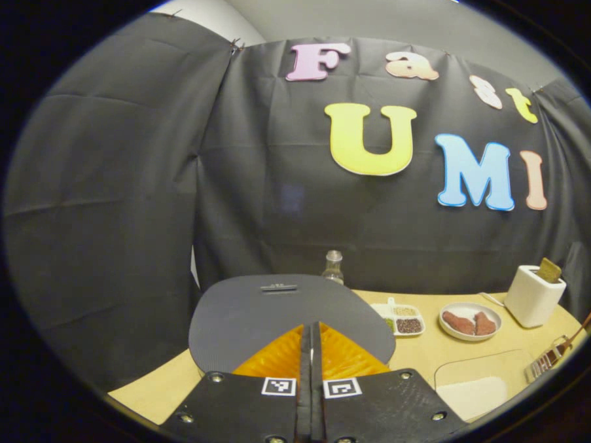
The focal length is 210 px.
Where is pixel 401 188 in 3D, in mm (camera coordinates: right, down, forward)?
(372, -132, 661)

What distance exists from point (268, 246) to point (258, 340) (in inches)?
25.47

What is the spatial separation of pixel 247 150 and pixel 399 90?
717 millimetres

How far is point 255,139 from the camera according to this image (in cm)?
79.5

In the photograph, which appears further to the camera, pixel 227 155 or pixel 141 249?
pixel 227 155

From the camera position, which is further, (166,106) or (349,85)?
(349,85)

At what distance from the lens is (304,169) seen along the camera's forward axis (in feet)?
2.441

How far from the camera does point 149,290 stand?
62.1 centimetres

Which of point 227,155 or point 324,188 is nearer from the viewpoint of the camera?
point 324,188

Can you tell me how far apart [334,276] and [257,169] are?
21.08 inches

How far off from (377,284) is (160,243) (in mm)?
862

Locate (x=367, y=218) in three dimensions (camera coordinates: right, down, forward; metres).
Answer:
(0.252, -0.013, 0.703)

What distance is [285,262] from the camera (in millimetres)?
806

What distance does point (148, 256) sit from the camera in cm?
63.6

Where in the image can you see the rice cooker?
(260,311)

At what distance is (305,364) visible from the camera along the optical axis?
9.5 cm

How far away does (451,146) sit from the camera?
586 mm

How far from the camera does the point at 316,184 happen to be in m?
0.735
